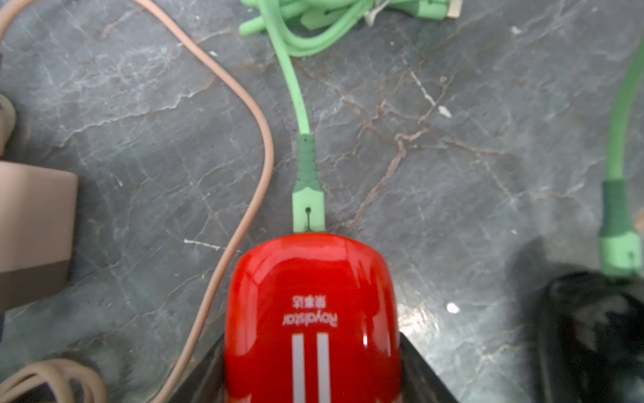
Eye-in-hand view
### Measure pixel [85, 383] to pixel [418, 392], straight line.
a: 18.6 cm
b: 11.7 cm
b

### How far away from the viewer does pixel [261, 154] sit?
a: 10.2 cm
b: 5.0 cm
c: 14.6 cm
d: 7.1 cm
a

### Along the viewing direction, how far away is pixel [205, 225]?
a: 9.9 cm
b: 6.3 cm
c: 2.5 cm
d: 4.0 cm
a

